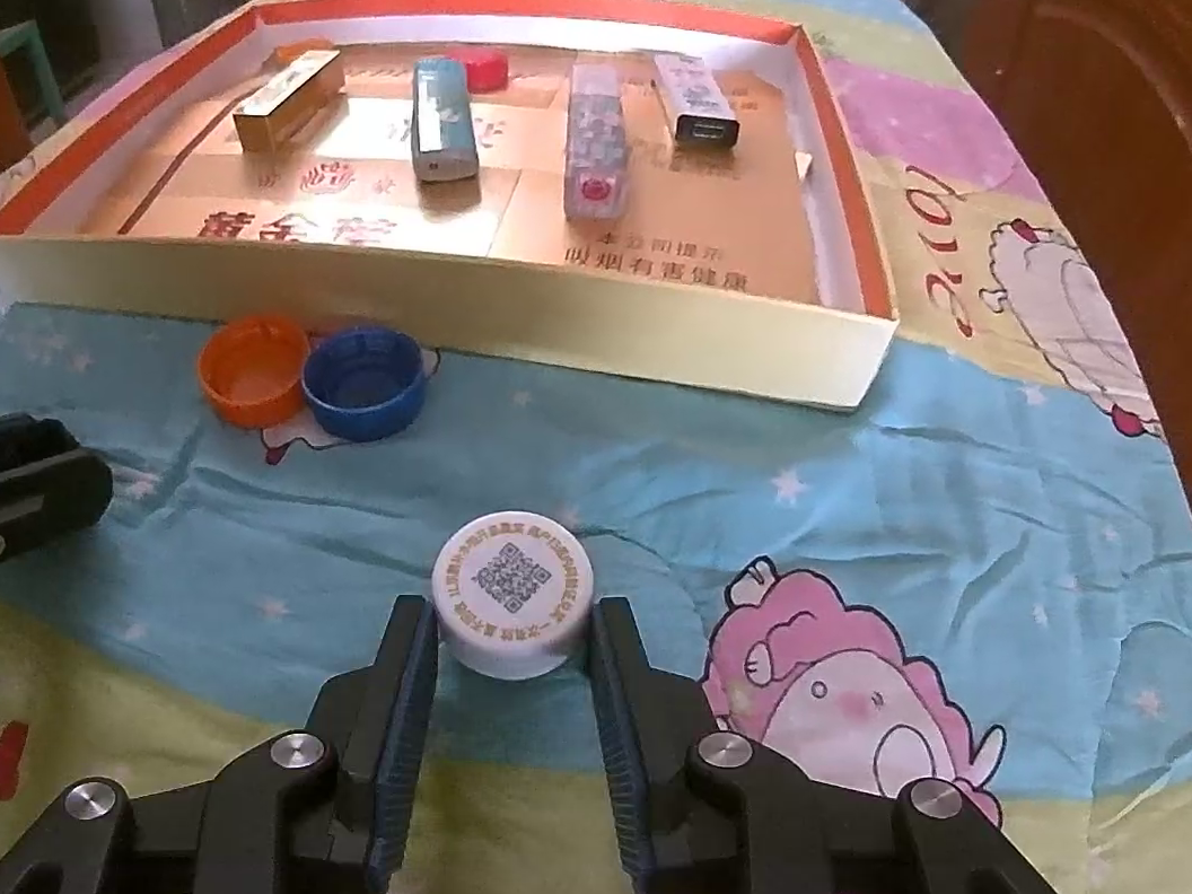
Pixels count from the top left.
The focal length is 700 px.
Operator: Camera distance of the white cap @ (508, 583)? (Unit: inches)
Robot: Somewhere near 5 in.
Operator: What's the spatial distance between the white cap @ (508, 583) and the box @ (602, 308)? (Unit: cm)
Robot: Looks like 7 cm.
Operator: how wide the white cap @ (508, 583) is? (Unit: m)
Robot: 0.03 m wide.
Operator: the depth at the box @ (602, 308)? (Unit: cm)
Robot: Roughly 16 cm from the viewpoint.
